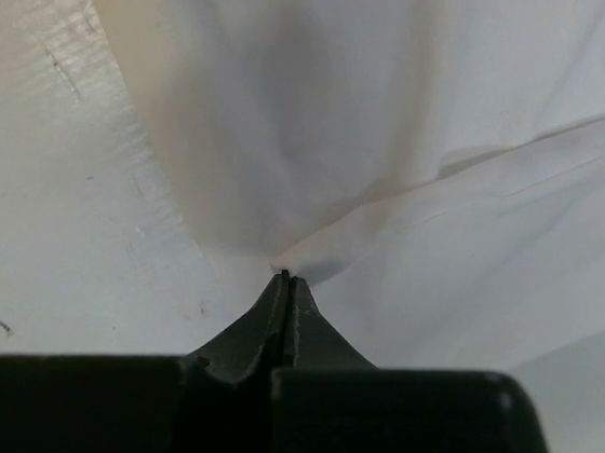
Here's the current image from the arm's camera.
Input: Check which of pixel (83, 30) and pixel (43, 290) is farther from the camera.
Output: Pixel (43, 290).
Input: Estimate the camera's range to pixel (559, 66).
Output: ~6.0 inches.
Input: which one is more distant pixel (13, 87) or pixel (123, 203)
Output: Pixel (123, 203).
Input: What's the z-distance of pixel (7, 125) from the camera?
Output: ~5.3 inches.
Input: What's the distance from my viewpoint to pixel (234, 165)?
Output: ~6.0 inches.
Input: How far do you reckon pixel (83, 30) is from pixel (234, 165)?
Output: ~2.4 inches.
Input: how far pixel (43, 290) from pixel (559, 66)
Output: ~8.3 inches.
